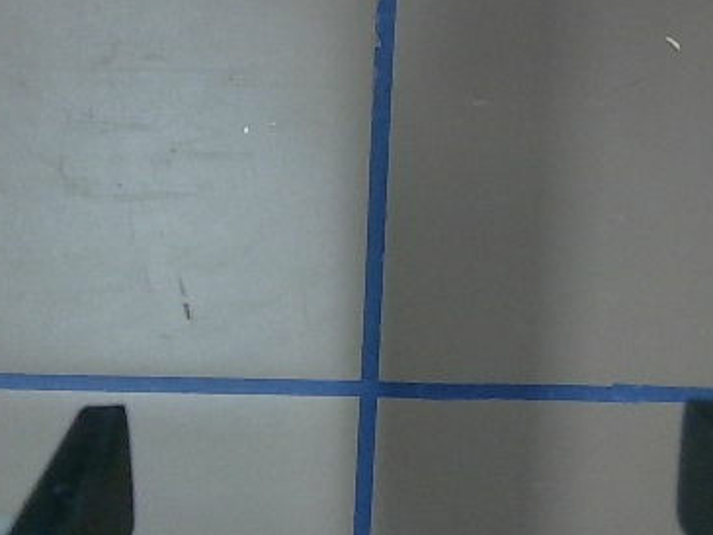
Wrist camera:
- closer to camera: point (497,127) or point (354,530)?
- point (497,127)
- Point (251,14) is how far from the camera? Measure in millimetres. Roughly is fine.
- roughly 454 millimeters
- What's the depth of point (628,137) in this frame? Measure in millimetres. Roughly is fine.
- roughly 480 millimeters
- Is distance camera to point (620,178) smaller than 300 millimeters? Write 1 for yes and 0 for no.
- 0
